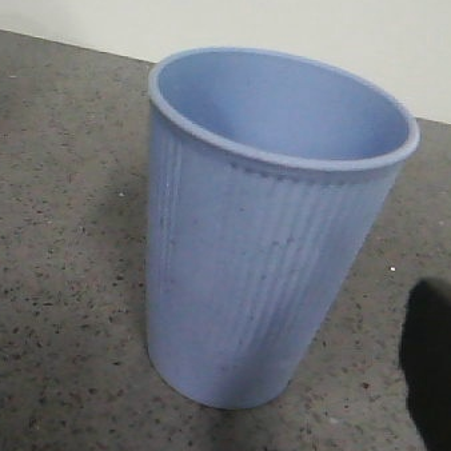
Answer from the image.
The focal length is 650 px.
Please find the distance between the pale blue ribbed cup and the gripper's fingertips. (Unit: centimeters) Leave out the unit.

5.6

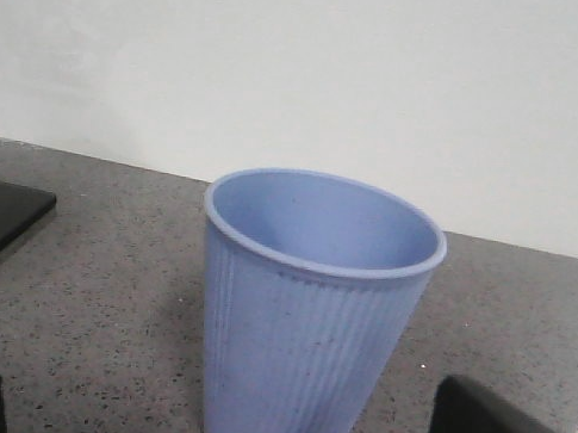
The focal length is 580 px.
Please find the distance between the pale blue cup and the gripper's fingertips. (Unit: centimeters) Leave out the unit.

5.6

